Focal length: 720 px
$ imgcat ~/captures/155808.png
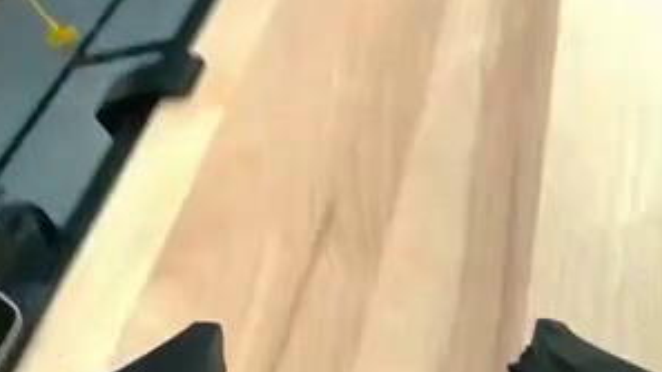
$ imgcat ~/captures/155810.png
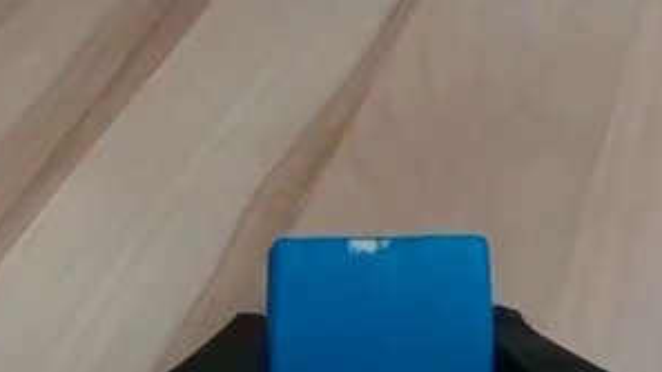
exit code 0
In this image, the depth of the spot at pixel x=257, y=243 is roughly 5 inches.
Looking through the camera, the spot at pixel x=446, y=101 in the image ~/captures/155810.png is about 6 inches away.
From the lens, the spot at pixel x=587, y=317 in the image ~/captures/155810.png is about 4 inches away.
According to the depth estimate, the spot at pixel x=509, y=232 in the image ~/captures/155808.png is 8 inches from the camera.
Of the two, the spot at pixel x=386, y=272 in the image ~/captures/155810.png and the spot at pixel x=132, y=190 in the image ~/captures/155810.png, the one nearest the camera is the spot at pixel x=386, y=272 in the image ~/captures/155810.png.
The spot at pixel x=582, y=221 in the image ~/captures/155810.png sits 5 inches from the camera.
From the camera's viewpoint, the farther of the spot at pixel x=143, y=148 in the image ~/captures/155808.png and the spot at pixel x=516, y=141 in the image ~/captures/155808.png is the spot at pixel x=143, y=148 in the image ~/captures/155808.png.
